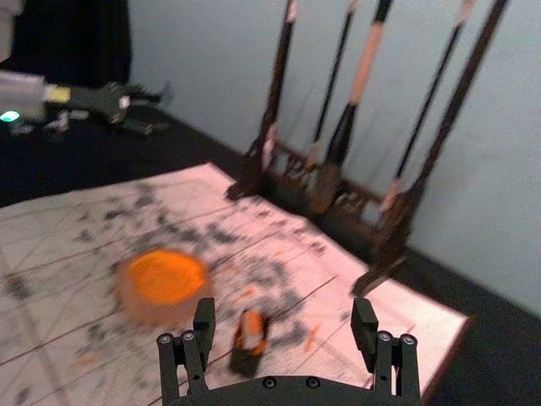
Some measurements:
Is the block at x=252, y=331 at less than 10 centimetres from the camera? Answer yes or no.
No

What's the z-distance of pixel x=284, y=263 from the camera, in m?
Around 0.411 metres

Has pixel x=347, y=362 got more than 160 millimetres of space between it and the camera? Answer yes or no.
Yes

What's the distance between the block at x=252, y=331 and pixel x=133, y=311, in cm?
Around 12.5 centimetres

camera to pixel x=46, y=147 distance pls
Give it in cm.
Around 58.4 centimetres

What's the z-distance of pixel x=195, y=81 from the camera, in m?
Around 0.796 metres

